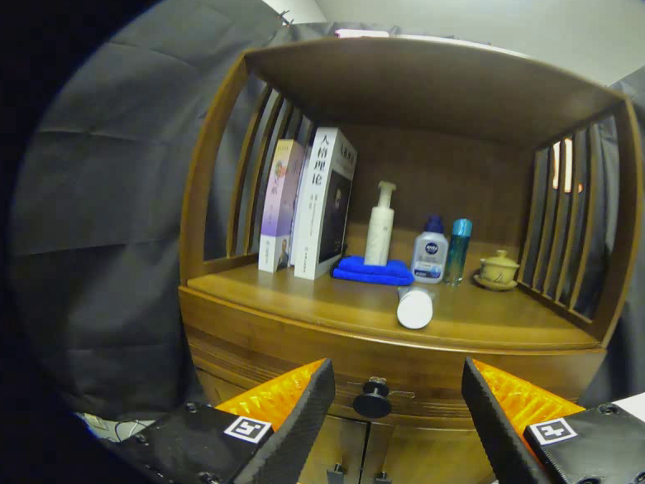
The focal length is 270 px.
Give me the depth of the white cylinder near <414, 309>.
A. 0.252 metres
B. 0.419 metres
-> A
What is the direct line distance between the blue cloth near <371, 270> and the white cylinder near <414, 309>?
A. 0.333 metres
B. 0.104 metres
C. 0.186 metres
D. 0.058 metres
-> C
Work out how far the blue cloth near <371, 270> is from the camera's viewpoint.
A. 2.427 metres
B. 0.772 metres
C. 0.436 metres
D. 1.369 metres
-> C
Say whether point <605, 394> sits closer to the lens than the countertop near <334, 304> does.
A. No
B. Yes
-> A
please estimate depth for the wooden cabinet near <218, 337>
A. 0.298 metres
B. 0.425 metres
-> A
Estimate depth: point <283, 179>.
A. 0.419 metres
B. 0.295 metres
-> A
How far does point <441, 213> lie from the point of view of this shot?
A. 0.225 metres
B. 0.548 metres
C. 0.351 metres
-> B
